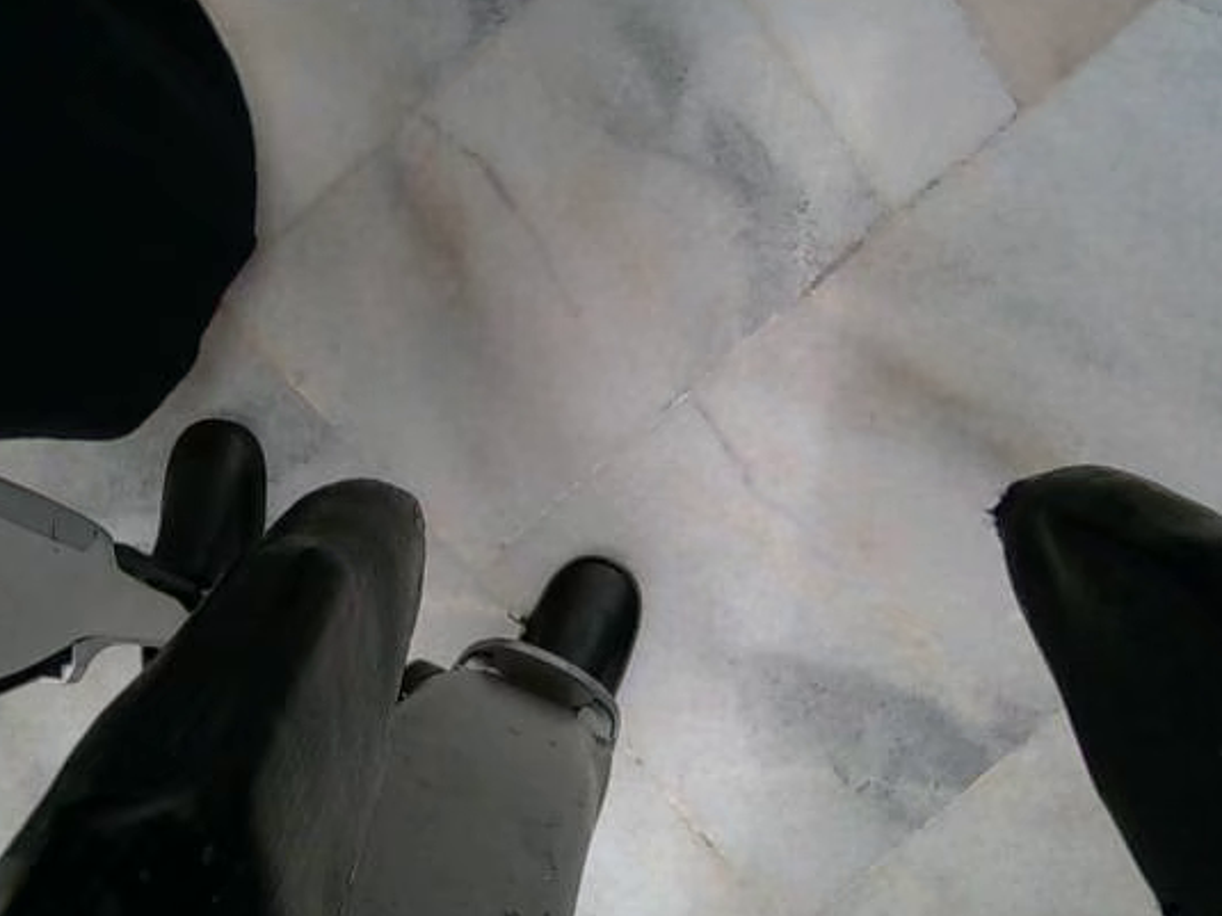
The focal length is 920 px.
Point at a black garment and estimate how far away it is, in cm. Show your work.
Location: (1168, 611)
Opposite edges: (1153, 485), (1153, 889)
Size in the image = 889 - 485 = 404 px
Physical size ~ 3.5 cm
Depth = focal length * physical size / size in the image = 920 * 3.5 / 404 = 8.0 cm
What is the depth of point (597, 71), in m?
0.643
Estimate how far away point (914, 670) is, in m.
0.619
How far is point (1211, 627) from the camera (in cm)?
6.8
